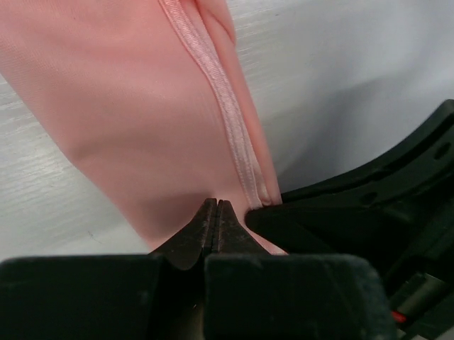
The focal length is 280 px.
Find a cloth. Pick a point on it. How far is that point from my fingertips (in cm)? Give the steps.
Where the fingertips would meet: pixel (218, 204), depth ≈ 14.9 cm
Cloth: pixel (135, 84), depth ≈ 12.3 cm
Forward = object depth - fingertip depth = 12.3 - 14.9 = -2.6 cm
Right of the fingertips ≈ -3.6 cm
Down from the fingertips ≈ -5.6 cm
Straight-line distance = √(forward² + right² + down²) = √((-2.6)² + (-3.6)² + (-5.6)²) = 7.1 cm
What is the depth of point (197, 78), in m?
0.131
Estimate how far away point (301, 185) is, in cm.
19.7
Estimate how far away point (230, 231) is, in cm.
9.6
